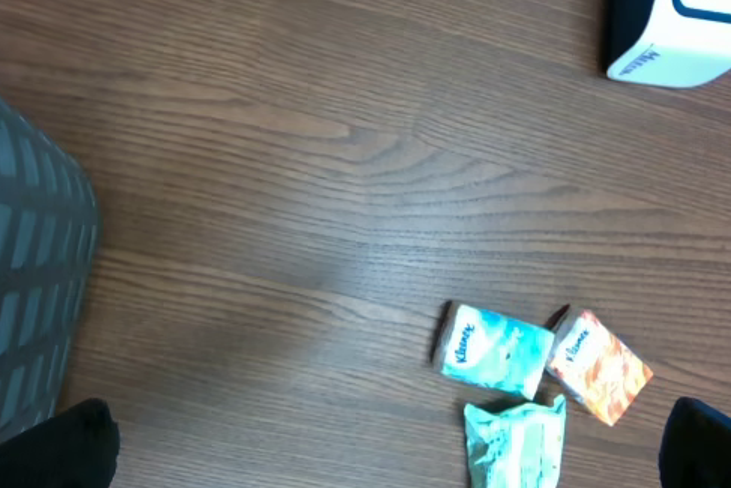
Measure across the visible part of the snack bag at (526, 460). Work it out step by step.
Actual span ≈ 6.7 cm
Edges: (469, 461), (561, 460)
Span in the image = √((561 − 469)² + (461 − 460)²) = 92 px
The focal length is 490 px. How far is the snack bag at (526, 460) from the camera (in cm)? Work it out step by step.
Distance = focal length × actual span / span in the image = 490 × 6.7 / 92 = 35.7 cm
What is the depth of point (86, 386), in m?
0.333
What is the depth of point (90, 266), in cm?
31.4
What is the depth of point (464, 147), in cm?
37.1
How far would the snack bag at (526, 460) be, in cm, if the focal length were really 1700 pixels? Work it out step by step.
Distance = focal length × actual span / span in the image = 1700 × 6.7 / 92 = 123.8 cm
